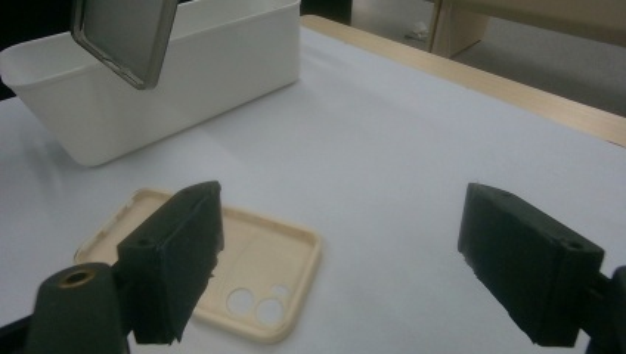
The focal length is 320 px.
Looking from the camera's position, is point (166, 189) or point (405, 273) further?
point (166, 189)

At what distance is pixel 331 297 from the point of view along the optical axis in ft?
0.659

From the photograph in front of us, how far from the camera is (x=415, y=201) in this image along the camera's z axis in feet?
0.823

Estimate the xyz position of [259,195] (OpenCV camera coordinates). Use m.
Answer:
(-0.043, 0.014, 0.265)

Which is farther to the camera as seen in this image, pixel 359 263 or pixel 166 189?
pixel 166 189

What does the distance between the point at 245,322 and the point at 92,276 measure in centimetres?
14.8

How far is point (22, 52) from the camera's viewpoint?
299 mm

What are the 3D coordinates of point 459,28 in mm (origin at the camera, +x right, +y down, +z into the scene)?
(854, -862, 1830)

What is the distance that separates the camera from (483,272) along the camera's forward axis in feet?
0.286

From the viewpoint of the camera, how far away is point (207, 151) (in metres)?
0.309

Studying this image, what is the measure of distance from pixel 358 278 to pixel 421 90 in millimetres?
247

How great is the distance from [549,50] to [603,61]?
25.8 centimetres

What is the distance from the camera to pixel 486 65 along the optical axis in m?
1.797

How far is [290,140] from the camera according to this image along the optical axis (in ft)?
1.031

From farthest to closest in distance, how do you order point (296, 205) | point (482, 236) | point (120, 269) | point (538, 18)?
point (538, 18) > point (296, 205) > point (482, 236) > point (120, 269)

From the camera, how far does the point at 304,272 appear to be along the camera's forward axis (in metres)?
0.209

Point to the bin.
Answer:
[163, 89]

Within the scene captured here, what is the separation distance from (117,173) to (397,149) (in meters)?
0.258
